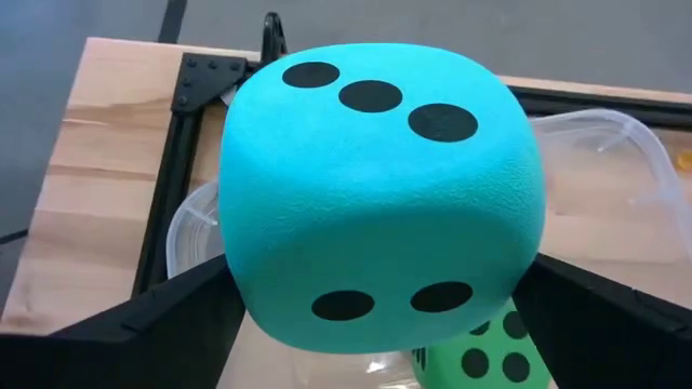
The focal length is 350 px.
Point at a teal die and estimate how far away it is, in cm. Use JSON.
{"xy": [378, 195], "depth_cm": 6.8}
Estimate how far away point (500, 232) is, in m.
0.076
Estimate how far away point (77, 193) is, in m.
0.319
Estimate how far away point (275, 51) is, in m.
0.326
